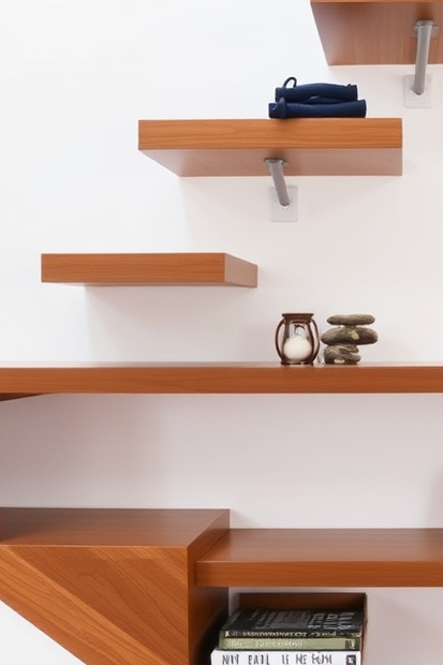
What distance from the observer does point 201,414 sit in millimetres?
2389

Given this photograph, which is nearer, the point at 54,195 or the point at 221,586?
the point at 221,586

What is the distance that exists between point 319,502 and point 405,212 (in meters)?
0.61

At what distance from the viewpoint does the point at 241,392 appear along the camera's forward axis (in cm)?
201

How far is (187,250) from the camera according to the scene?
2398mm

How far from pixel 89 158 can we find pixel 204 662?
3.37 feet

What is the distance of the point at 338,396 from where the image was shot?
93.0 inches

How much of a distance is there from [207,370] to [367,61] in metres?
0.73

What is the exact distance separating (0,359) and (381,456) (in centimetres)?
80

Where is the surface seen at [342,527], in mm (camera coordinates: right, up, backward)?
(247, -397, -2357)

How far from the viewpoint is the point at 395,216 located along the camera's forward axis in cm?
234

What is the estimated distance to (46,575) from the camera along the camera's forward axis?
80.2 inches

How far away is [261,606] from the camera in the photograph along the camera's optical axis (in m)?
2.34

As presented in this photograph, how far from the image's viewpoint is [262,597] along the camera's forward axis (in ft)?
7.76

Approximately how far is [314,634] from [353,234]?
800 millimetres

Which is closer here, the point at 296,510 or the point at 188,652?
the point at 188,652

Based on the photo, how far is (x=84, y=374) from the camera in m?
2.06

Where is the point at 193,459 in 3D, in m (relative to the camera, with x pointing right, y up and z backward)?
(-0.06, -0.26, -2.39)

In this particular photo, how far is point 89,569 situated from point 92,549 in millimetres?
35

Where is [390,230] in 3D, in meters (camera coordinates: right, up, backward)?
(0.34, 0.20, -2.34)
